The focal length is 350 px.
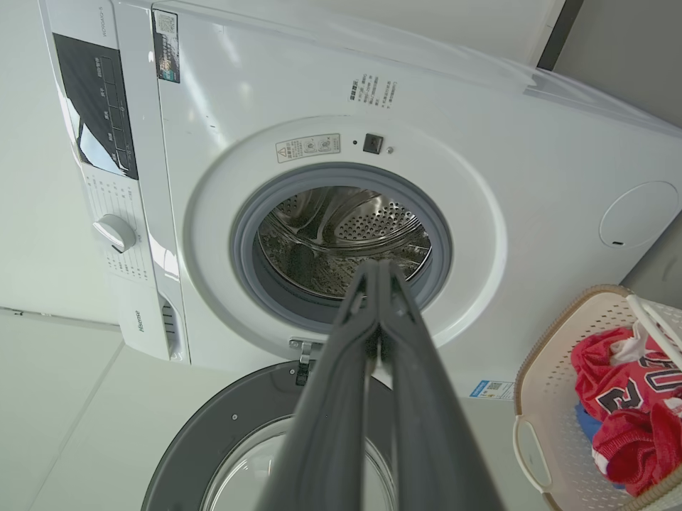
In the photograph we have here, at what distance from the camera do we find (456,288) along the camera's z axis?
0.57 m

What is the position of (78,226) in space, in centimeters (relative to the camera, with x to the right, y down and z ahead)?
(-80.9, -8.9, 114.1)

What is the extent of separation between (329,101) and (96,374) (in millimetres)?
1397

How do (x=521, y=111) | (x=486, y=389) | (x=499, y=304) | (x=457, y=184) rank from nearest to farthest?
1. (x=521, y=111)
2. (x=457, y=184)
3. (x=499, y=304)
4. (x=486, y=389)

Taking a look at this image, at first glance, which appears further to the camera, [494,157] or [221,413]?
[221,413]

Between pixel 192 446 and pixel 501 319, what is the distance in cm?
54.5

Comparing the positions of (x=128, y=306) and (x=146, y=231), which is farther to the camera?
(x=128, y=306)

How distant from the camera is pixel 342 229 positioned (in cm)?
97.0

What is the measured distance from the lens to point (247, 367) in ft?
2.29

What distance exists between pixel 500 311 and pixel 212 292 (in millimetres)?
488

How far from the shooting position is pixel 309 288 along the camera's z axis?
73.3 cm

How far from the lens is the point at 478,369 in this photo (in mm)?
690

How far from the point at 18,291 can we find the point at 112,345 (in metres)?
0.37

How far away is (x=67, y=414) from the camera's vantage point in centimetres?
119.4

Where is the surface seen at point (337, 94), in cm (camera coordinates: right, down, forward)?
(-0.5, -17.5, 37.9)

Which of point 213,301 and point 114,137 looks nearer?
point 114,137

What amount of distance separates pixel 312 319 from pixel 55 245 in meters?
1.03

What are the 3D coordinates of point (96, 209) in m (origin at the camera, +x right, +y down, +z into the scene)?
(-0.339, -0.064, 0.514)

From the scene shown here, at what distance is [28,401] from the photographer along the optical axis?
1201mm

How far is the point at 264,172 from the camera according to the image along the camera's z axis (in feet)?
1.52

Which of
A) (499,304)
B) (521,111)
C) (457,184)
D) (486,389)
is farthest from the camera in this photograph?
(486,389)

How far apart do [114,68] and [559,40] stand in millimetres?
965

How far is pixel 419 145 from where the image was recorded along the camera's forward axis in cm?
42.6
